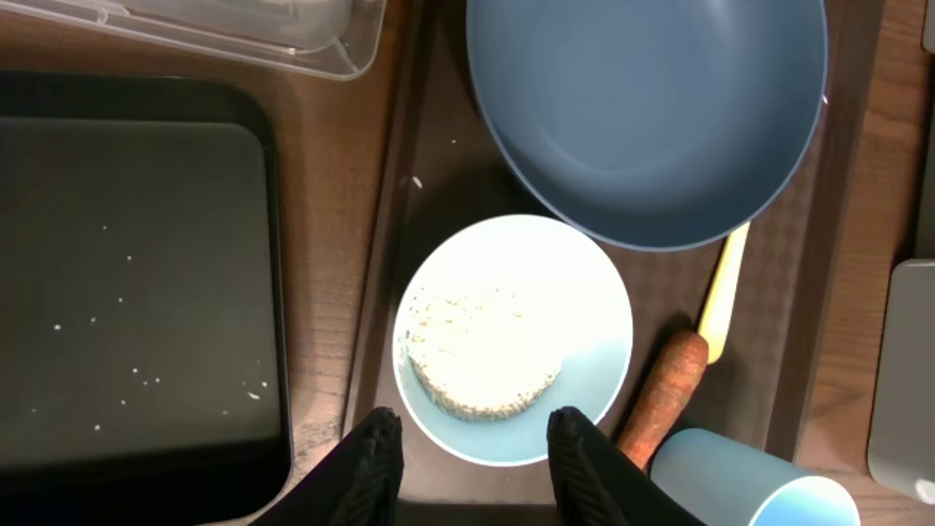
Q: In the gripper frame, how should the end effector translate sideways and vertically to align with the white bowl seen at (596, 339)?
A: 6.7 cm right and 7.5 cm down
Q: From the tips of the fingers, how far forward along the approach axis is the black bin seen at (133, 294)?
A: approx. 12.0 cm
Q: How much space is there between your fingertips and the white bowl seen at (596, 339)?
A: approx. 17.1 cm
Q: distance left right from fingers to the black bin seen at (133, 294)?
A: 15.7 cm left
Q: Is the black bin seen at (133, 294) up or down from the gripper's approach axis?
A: down
